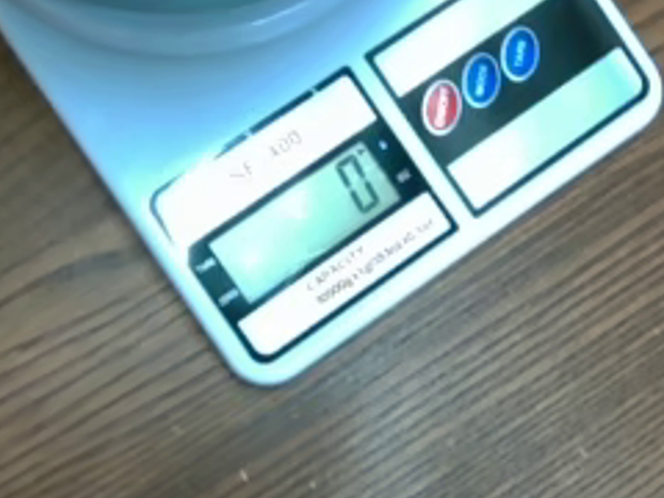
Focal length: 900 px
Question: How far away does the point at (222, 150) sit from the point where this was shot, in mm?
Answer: 245 mm.

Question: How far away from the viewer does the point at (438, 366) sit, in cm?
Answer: 26.1 cm.

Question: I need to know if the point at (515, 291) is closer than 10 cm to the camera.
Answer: Nope.

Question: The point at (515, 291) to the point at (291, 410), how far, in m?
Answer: 0.075 m.

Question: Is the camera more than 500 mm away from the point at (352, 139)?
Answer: Nope.

